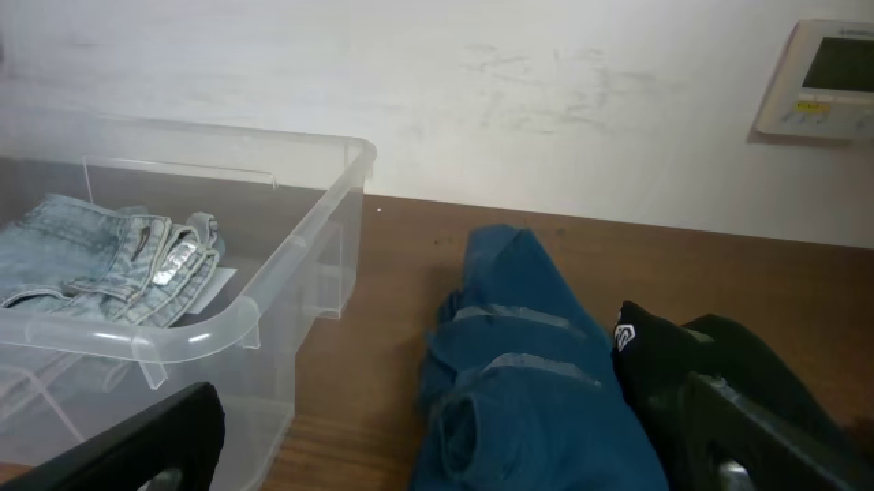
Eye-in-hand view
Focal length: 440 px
**Are the gripper's fingertips right or left of the larger black garment at (663, 349) from this viewpoint?**
Left.

**When the teal garment at (536, 428) is moved over to the larger black garment at (663, 349), does it end up farther from the camera or closer to it?**
Farther.

**In the wrist camera image, which vertical direction is the larger black garment at (663, 349) from the teal garment at (536, 428)? Reply with down or up.**
Up.

**Quick question: if the gripper goes left, does it move away from the container at (275, 179)? Write 1 for yes and 0 for no.**
0

